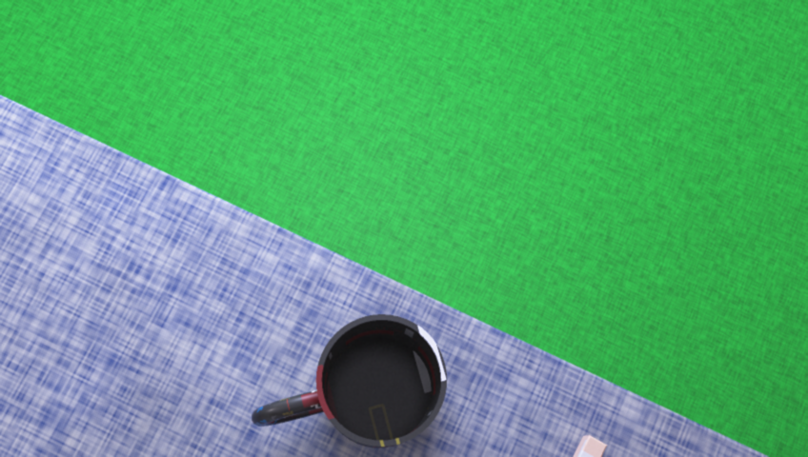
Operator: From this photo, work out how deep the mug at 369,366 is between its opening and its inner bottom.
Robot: Around 76 millimeters.
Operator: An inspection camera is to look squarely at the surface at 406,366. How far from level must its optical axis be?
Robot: Around 90 degrees.
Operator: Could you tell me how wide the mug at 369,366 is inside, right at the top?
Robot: Around 64 millimeters.
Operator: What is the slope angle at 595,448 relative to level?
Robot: Around 0 degrees.
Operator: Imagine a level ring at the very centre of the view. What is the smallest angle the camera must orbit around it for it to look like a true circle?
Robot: Around 14 degrees.
